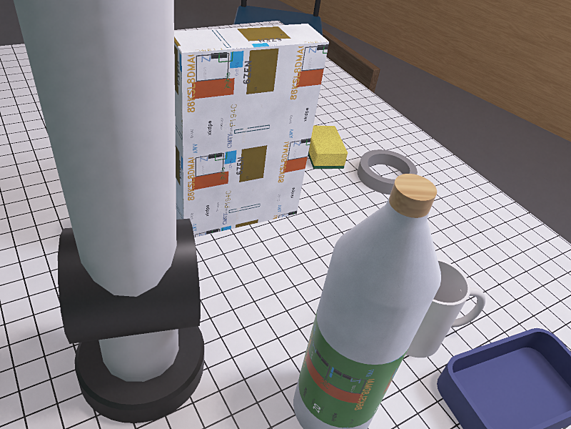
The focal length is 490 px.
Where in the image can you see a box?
(243, 121)

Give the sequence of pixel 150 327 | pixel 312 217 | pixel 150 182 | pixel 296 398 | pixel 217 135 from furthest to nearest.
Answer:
pixel 312 217, pixel 217 135, pixel 296 398, pixel 150 327, pixel 150 182

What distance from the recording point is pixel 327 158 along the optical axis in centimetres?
87.0

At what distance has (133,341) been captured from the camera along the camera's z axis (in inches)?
18.04

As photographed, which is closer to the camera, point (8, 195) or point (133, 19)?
point (133, 19)

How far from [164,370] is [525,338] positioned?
43.9cm

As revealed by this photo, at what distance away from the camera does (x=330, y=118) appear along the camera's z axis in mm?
1024

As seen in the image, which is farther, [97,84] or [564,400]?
[564,400]

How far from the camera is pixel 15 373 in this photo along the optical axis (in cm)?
53.1

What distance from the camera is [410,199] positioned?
1.100 ft

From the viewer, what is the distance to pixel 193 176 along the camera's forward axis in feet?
2.108

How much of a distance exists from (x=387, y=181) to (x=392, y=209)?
0.501m

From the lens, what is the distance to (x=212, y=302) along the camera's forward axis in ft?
2.083

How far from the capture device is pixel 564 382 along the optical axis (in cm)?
60.7

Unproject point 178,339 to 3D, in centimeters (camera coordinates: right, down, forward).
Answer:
(-11.8, 13.8, 54.8)

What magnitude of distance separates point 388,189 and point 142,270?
0.548 meters

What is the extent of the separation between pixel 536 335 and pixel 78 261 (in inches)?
21.47

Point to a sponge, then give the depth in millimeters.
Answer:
(327, 148), 872 millimeters

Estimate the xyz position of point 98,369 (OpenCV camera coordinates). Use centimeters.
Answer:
(-19.3, 15.9, 50.9)

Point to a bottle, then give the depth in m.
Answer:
(369, 310), 0.372 m
